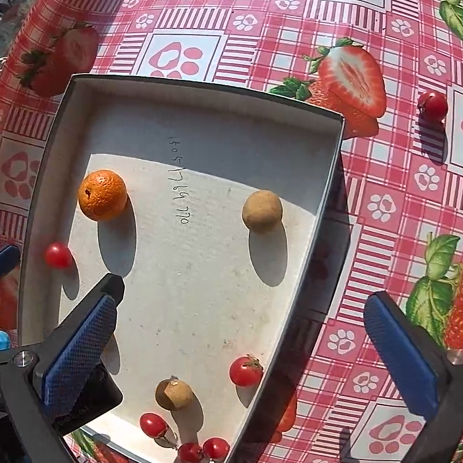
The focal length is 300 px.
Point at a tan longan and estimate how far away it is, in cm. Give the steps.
Pixel: (262, 210)
Edges: (241, 211), (282, 211)
Span in pixels = 282 - 241 = 41 px
Real span ≈ 2.4 cm
Distance from the camera = focal length · real span / span in pixels = 300 · 2.4 / 41 = 17.6 cm
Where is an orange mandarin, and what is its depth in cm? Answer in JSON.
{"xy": [102, 194], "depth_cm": 18.2}
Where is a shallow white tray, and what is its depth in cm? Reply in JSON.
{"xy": [199, 89], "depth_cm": 17.7}
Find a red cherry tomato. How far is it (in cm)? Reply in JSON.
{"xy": [57, 255], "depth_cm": 20.4}
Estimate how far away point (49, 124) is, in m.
0.229
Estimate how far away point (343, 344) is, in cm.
17.7
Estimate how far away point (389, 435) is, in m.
0.163
